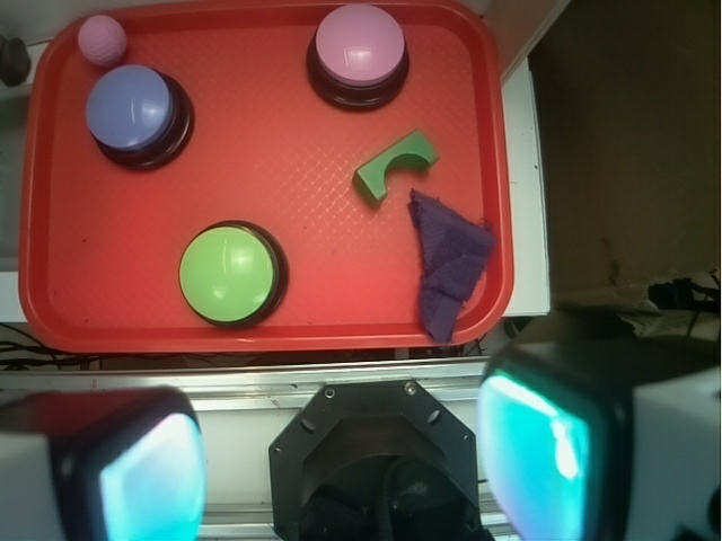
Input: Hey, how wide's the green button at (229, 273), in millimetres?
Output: I'd say 78mm.
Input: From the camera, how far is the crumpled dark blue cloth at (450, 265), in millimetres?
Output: About 288mm.
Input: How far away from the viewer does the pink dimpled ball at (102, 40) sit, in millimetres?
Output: It's 285mm away.
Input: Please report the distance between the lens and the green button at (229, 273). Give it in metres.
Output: Maybe 0.271m.
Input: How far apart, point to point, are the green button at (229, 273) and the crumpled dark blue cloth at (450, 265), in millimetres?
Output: They're about 167mm apart.
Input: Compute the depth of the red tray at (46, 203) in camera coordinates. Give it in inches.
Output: Depth: 11.8in.
